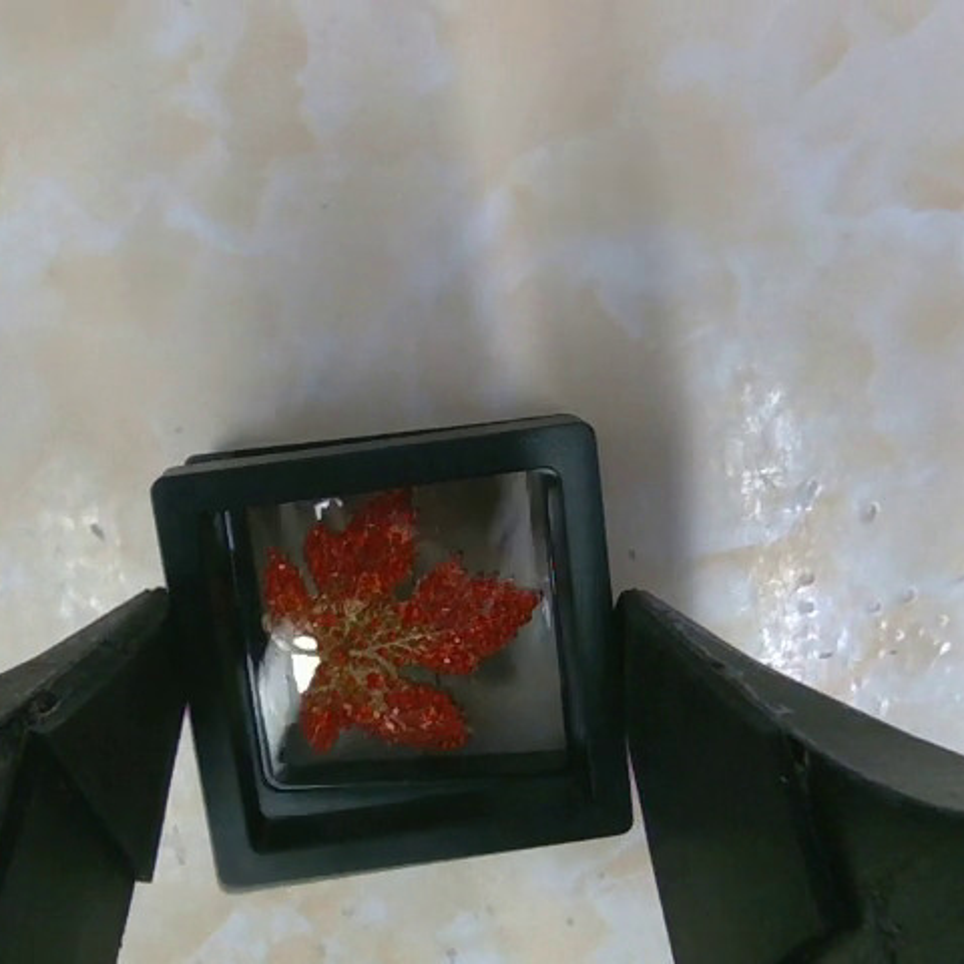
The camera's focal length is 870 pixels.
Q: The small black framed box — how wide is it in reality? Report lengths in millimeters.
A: 67
